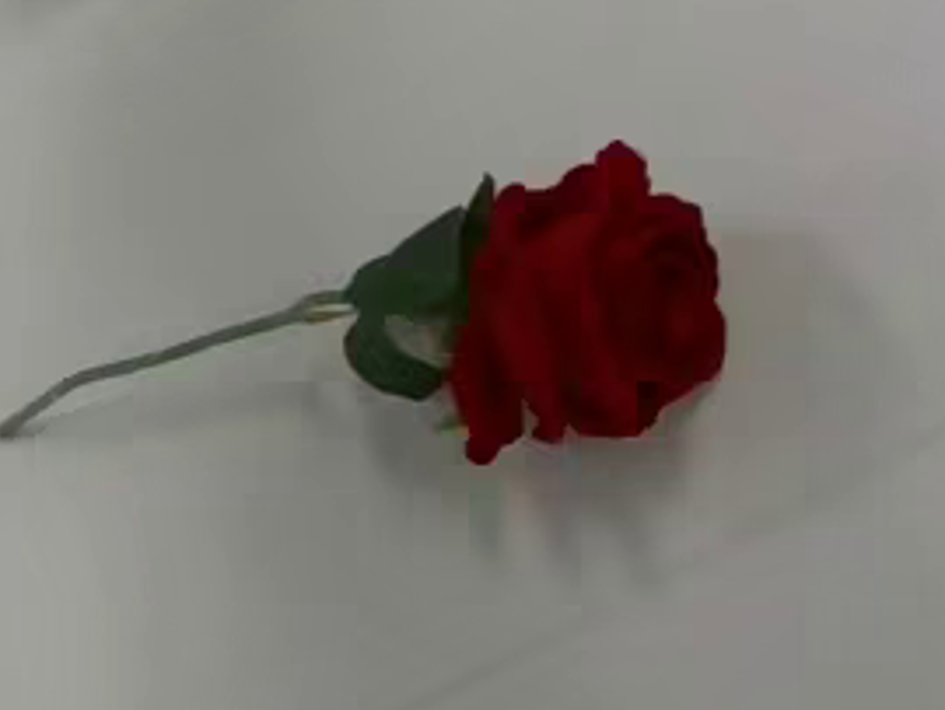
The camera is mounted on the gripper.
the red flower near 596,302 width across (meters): 0.073
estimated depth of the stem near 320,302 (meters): 0.480
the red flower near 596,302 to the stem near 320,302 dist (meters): 0.142
